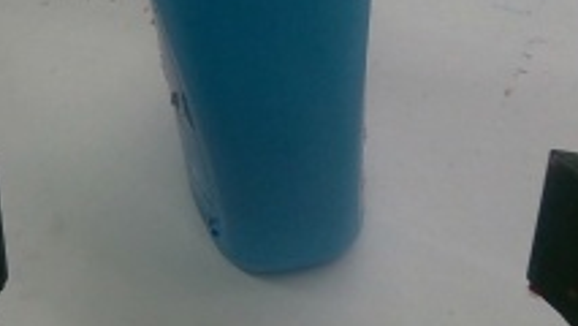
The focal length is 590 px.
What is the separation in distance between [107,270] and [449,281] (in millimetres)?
105

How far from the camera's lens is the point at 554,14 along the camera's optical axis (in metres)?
0.244

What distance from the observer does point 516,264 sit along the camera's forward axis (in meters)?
0.180

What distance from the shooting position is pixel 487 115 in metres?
0.217

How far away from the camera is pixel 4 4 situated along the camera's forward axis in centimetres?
28.8

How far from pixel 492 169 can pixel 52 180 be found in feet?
0.507

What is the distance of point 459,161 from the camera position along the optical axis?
0.205 meters

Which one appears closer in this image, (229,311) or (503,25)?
(229,311)

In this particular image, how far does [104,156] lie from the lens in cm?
21.9

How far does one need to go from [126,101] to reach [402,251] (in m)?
0.124

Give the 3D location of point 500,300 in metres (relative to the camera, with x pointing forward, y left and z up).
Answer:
(0.174, -0.058, -0.038)

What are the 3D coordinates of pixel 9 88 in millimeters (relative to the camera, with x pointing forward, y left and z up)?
(248, 124, 33)

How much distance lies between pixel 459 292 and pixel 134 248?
10.1cm

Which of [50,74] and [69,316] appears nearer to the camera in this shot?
[69,316]

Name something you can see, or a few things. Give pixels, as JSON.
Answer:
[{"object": "bottle", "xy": [253, 20]}]

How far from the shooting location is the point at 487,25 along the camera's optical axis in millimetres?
245

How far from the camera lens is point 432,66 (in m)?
0.235
